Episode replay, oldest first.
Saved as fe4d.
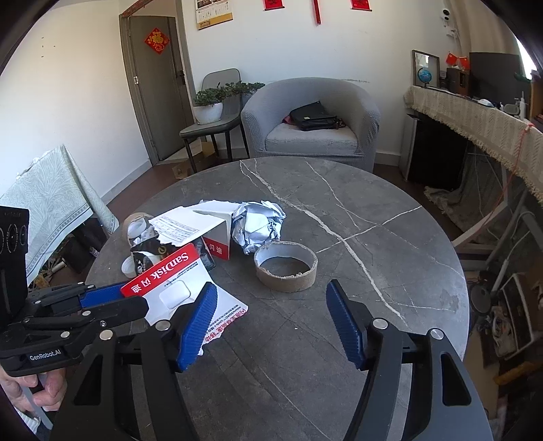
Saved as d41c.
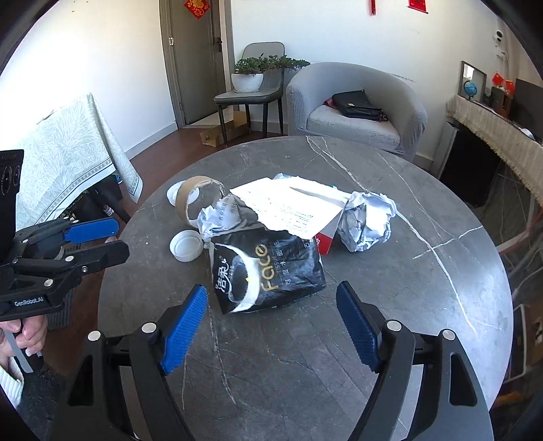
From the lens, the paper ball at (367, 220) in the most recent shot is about 14.3cm away.
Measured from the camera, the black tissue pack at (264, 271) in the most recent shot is 13.1cm away.
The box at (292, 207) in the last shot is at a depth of 14.1cm.
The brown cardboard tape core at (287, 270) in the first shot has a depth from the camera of 19.3cm.
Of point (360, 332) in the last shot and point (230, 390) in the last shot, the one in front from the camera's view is point (360, 332) in the last shot.
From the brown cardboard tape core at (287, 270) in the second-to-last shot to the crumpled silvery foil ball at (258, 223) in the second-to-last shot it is 5.1cm.
